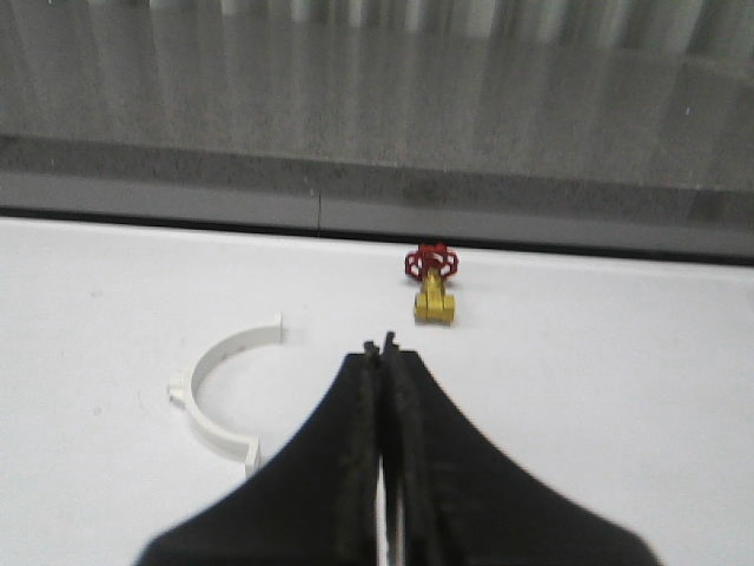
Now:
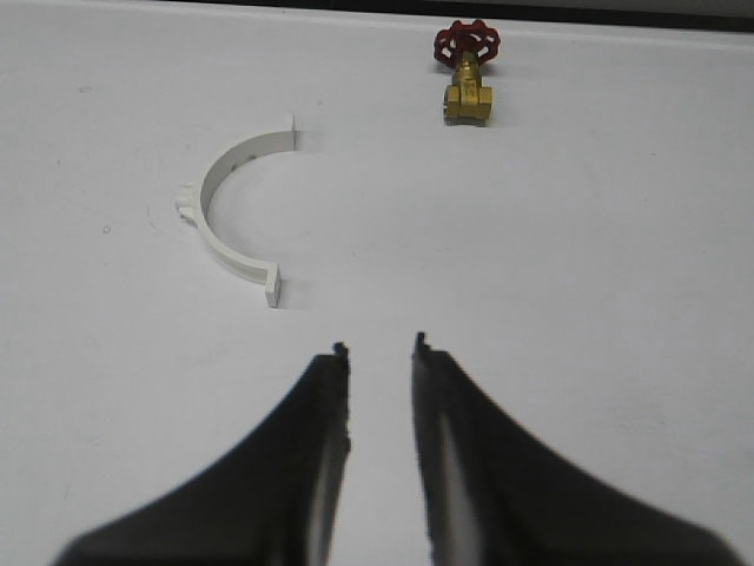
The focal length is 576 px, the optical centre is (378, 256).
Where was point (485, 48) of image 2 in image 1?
[447, 267]
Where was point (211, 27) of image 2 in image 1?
[215, 248]
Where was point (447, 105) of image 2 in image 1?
[416, 309]
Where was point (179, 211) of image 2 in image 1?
[169, 393]
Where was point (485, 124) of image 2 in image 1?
[450, 325]
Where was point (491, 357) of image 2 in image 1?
hidden
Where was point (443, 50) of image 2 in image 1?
[412, 267]
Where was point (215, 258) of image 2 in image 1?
[198, 437]
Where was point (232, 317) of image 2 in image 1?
[210, 494]
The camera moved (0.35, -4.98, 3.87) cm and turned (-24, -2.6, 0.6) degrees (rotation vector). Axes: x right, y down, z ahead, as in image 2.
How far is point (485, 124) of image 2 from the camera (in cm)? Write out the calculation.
Match in image 1: (450, 325)
Lens distortion: small
Without the rotation = (450, 325) rotated by (24, 2.6, -0.6) degrees = (480, 77)
Shift in y = 77 − 124 = -47 px
Pixels from centre = 77 − 256 = -179 px
Depth = (focal length × move down − pixels from centre × move ahead) / shift = (576 × (-4.98) − (-179) × 3.87) / (-47) = (-2868.48 − (-692.73)) / (-47) = -2175.75 / (-47) = 46.3 cm
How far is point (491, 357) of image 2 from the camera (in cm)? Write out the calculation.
Match in image 1: hidden, so can't triangulate
Depth by eye ≈ 34.7 cm
